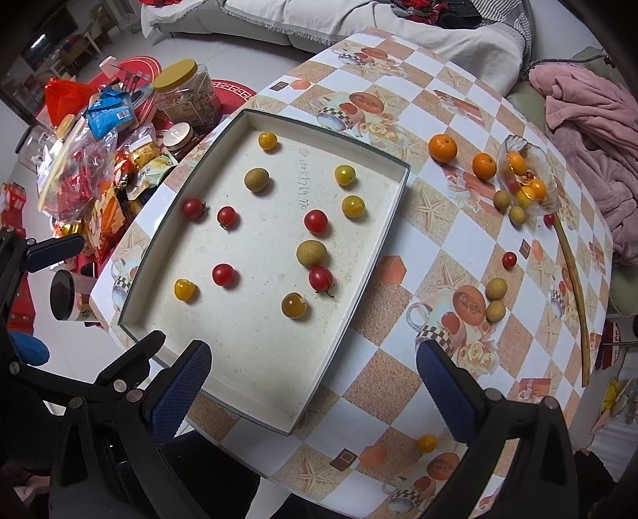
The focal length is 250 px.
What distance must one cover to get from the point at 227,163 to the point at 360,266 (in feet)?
0.639

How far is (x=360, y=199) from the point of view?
23.2 centimetres

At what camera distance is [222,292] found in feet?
0.764

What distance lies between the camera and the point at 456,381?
74 millimetres

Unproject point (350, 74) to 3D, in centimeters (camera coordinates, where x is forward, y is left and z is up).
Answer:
(29.5, -5.9, 31.7)

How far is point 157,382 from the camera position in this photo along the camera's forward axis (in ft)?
0.234

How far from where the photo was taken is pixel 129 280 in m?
0.239

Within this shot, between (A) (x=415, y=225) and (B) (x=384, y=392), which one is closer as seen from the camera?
(B) (x=384, y=392)

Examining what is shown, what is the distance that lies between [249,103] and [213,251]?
22.7 centimetres

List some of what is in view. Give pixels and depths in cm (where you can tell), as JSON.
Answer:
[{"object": "shallow cream tray", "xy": [371, 256]}, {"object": "long wooden stick", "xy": [577, 287]}, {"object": "red tomato", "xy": [509, 260], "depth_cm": 22.7}, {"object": "glass bowl", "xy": [552, 192]}]

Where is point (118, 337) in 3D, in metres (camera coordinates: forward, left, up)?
(0.225, 0.240, -0.079)

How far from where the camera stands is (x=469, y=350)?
22.4cm

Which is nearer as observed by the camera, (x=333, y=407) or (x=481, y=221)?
(x=333, y=407)

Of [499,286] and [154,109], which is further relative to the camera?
[154,109]

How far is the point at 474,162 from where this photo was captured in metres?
0.251

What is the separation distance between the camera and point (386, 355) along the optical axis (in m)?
0.227

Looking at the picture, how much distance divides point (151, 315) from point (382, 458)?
0.302m

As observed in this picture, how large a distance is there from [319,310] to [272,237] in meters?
0.086
